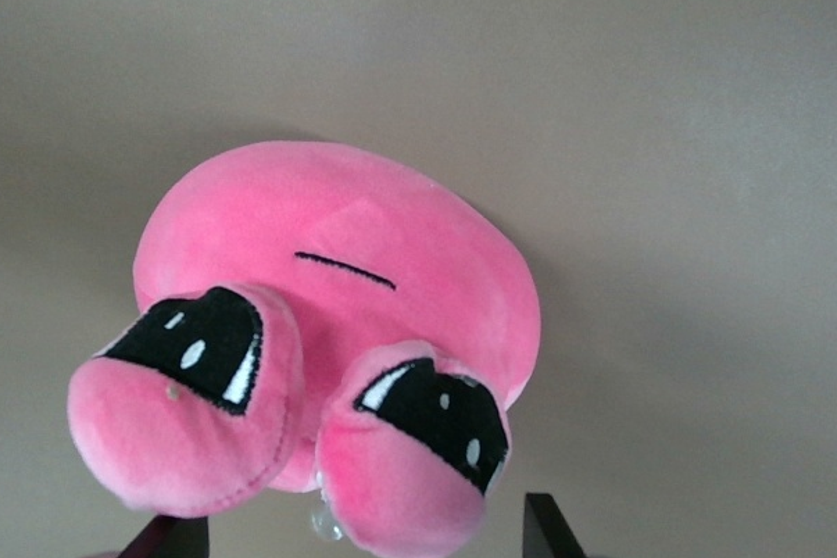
Prompt: Based on this wrist cam shot, is the toy near (335, 337) left of where the TCP is now? (yes/no)
Response: yes

Prompt: Would the toy near (335, 337) remain out ahead of the end effector after it moves 2 centimetres forward? (yes/no)
Response: no

Prompt: gripper cam: up or down to line up with the toy near (335, 337)?
Response: up

